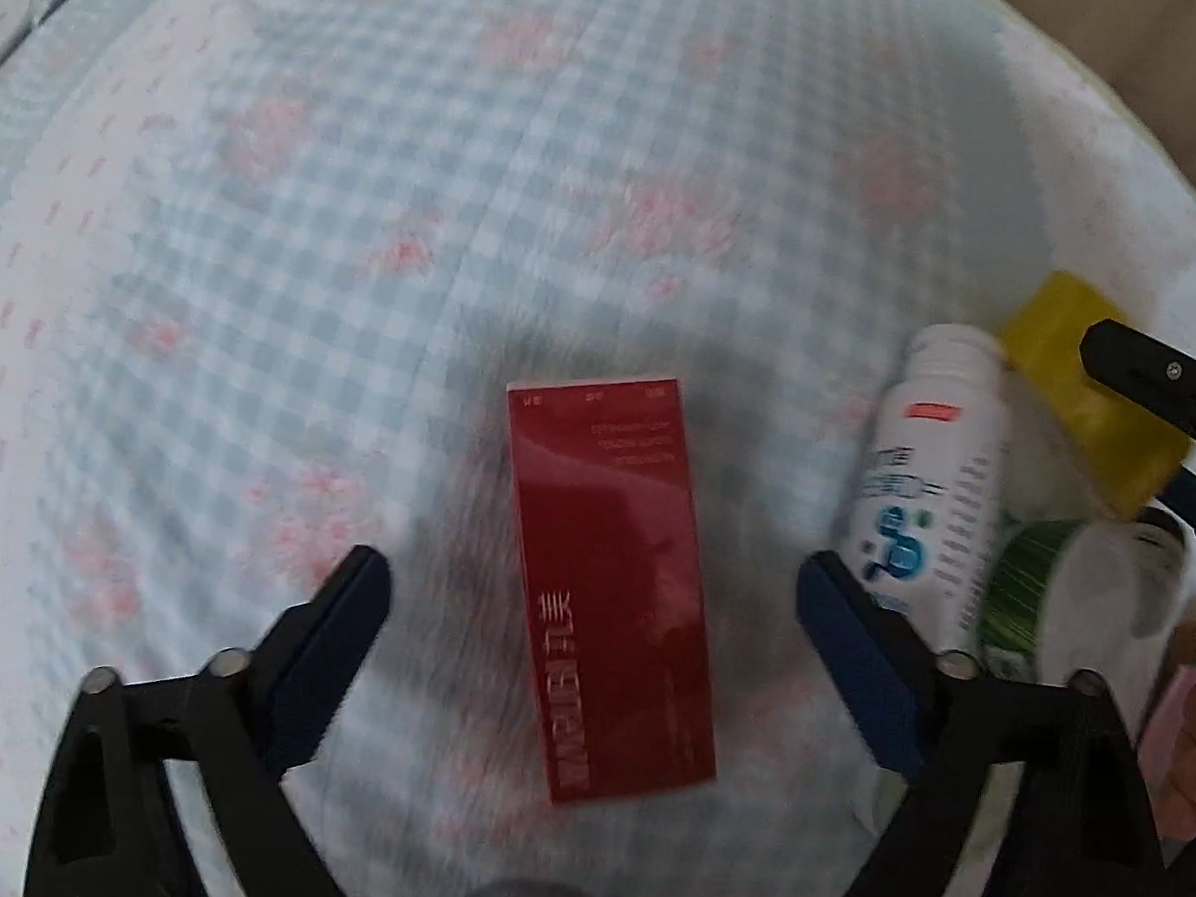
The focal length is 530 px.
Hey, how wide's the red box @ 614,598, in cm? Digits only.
4.0
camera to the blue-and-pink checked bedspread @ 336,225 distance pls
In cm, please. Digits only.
16.3
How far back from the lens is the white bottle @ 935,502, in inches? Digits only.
5.4
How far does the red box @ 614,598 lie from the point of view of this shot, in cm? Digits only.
11.5
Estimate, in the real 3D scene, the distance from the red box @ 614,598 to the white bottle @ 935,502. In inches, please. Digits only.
4.0
